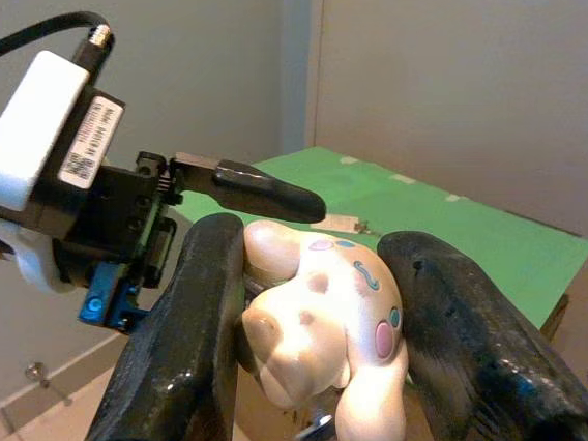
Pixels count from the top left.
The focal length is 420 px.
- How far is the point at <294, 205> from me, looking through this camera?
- 18.6 centimeters
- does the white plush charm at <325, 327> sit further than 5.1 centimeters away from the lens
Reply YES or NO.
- YES
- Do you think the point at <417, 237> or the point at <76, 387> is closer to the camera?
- The point at <417, 237>
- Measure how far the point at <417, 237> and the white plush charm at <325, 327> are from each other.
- 3.0 centimeters
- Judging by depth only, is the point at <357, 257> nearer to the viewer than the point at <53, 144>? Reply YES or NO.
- YES
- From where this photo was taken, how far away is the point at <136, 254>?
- 15.9 centimeters
